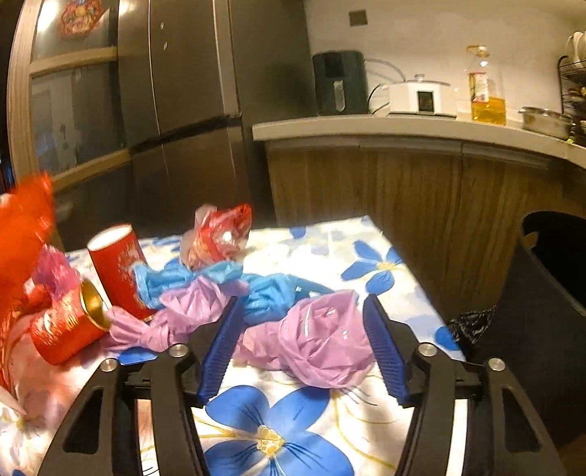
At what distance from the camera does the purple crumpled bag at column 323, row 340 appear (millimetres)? Looks like 142 mm.
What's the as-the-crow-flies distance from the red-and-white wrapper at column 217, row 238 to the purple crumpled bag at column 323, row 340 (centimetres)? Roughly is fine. It's about 18 cm.
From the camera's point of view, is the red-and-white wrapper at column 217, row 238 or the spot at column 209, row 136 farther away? It's the spot at column 209, row 136.
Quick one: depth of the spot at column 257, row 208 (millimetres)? About 844 mm from the camera.
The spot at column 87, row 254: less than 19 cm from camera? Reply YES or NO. NO
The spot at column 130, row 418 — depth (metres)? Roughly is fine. 0.05 m from the camera.
